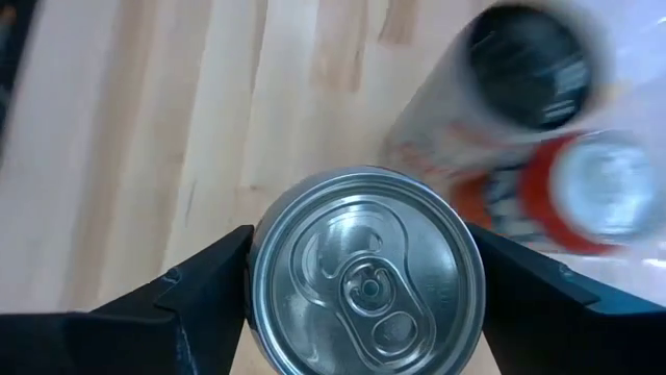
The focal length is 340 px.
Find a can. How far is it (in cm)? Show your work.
Pixel: (366, 298)
Edge pixels: (250, 270), (482, 270)
Apparent span = 482 − 250 = 232 px
True span ≈ 5.9 cm
Distance = focal length × true span / apparent span = 340 × 5.9 / 232 = 8.6 cm
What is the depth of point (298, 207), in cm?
8.3
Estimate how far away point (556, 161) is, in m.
0.158
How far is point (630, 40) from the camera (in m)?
0.304
